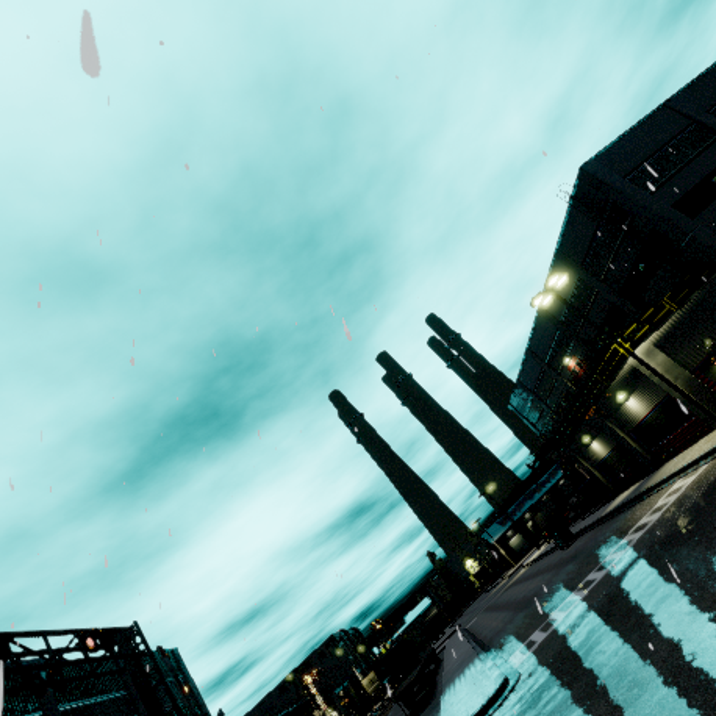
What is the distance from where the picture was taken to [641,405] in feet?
87.3

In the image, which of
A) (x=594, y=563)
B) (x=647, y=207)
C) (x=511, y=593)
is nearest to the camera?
(x=594, y=563)

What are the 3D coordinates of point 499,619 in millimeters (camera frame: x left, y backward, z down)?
(-10142, -35473, 18515)

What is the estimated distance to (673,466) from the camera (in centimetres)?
2378

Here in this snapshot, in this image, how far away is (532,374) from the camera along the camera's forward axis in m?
54.1

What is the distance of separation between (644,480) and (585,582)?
1292 centimetres

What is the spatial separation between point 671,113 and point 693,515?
2853cm

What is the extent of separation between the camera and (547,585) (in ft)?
93.9

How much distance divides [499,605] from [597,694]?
4264 centimetres

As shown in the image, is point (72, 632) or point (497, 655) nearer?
point (72, 632)

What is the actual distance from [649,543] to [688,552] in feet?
15.6

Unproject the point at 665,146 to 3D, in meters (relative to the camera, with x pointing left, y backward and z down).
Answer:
(-19.13, -29.66, -13.20)

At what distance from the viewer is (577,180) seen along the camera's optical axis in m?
30.7

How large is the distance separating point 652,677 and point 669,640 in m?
0.92

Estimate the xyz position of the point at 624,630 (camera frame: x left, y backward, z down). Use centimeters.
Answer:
(-573, -1055, 582)

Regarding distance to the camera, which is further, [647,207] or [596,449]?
[596,449]

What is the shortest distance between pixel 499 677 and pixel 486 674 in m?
3.07

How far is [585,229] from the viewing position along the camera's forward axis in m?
33.0

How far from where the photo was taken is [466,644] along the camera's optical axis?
3669 centimetres

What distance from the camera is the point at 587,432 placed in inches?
1340

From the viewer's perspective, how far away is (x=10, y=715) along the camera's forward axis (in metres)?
26.0

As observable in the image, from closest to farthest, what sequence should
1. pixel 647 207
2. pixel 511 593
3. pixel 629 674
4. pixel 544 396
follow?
1. pixel 629 674
2. pixel 647 207
3. pixel 511 593
4. pixel 544 396

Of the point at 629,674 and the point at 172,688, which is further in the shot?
the point at 172,688
